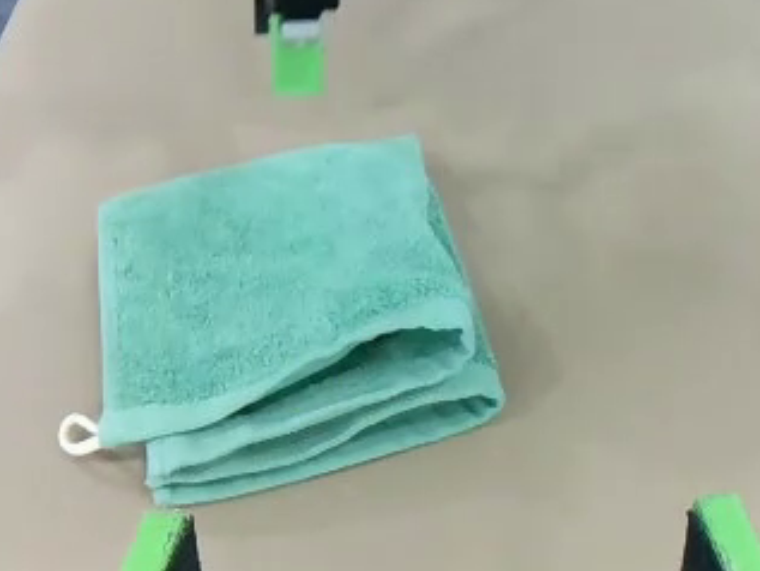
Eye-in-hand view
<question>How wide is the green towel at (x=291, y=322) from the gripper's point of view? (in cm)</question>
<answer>17.8 cm or so.</answer>
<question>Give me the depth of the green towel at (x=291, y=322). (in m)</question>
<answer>The depth is 0.397 m.</answer>
